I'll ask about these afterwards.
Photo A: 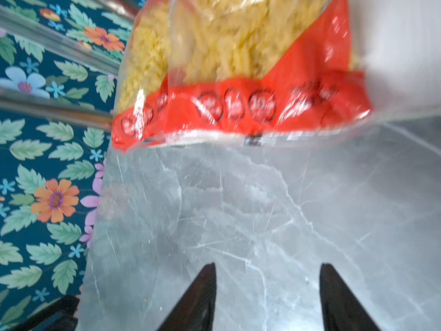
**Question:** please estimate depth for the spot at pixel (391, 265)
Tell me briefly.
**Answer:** Looks like 15 cm.

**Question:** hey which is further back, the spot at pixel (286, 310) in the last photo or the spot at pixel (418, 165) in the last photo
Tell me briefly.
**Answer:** The spot at pixel (286, 310) in the last photo is the more distant one.

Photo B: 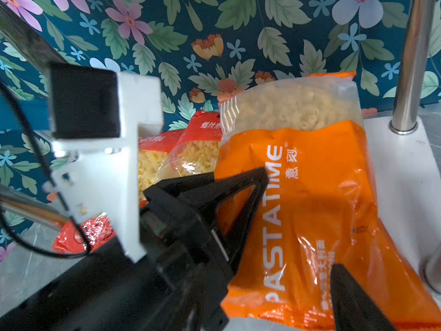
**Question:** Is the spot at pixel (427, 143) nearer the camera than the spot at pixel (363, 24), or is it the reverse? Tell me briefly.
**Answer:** The spot at pixel (427, 143) is closest.

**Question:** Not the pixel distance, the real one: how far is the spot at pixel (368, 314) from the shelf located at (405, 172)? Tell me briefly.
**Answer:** Roughly 21 cm in a straight line.

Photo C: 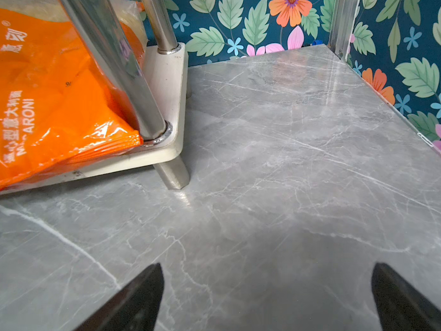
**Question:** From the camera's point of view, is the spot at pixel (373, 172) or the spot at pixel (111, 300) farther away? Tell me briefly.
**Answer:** My answer is the spot at pixel (373, 172).

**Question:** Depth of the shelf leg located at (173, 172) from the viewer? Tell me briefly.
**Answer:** It's roughly 22 cm from the lens.

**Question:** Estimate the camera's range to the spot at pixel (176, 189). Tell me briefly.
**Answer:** Maybe 24 cm.

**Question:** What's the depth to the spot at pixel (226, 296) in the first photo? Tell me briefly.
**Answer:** Maybe 27 cm.

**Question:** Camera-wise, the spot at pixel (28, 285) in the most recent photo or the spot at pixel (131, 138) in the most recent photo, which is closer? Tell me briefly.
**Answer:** It looks like the spot at pixel (131, 138) in the most recent photo is nearer.

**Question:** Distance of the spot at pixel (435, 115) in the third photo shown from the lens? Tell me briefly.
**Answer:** 24 cm or so.

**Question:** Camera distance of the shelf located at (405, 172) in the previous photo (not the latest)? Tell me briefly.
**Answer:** Maybe 19 cm.

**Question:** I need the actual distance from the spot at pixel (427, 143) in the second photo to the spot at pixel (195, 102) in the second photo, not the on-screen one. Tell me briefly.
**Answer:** About 42 cm, straight-line.

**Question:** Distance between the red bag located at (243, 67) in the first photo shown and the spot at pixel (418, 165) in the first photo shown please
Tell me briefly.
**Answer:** Around 15 cm.

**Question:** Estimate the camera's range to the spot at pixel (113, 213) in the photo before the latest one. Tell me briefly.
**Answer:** Close to 12 cm.

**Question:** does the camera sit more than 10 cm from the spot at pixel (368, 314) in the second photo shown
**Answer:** no

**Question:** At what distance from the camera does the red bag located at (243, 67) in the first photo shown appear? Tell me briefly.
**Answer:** I'd estimate 15 cm.

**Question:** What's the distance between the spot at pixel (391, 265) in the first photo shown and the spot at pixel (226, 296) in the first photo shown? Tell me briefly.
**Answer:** Close to 19 cm.

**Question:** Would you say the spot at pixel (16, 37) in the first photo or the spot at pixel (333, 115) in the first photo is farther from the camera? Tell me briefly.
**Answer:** The spot at pixel (16, 37) in the first photo is further.

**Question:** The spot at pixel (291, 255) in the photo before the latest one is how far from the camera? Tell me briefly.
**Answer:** I'd estimate 15 cm.

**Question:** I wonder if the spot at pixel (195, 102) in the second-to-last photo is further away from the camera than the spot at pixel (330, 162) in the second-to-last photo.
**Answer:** yes

